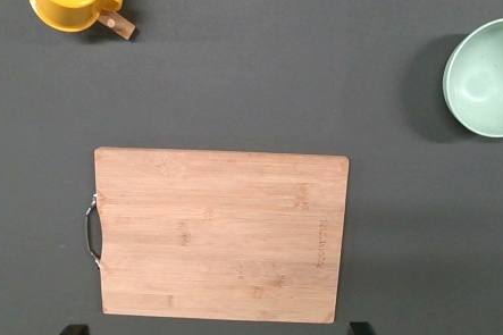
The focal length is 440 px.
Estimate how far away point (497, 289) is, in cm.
62.2
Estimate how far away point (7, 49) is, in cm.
55.9
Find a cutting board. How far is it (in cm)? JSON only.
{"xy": [214, 234], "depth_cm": 60.1}
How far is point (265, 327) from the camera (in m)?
0.64
